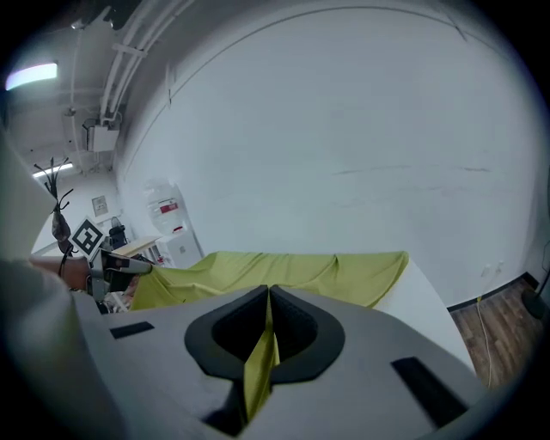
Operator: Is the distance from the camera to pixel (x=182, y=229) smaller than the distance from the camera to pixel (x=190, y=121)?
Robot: No
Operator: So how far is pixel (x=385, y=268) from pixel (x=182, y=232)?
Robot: 1350 millimetres
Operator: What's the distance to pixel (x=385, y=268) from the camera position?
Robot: 320 millimetres
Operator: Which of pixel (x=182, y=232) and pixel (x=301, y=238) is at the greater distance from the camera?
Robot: Pixel (x=182, y=232)
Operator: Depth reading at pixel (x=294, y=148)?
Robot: 571 millimetres
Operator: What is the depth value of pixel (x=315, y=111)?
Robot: 475 millimetres
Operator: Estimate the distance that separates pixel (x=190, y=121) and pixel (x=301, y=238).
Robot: 1149 millimetres
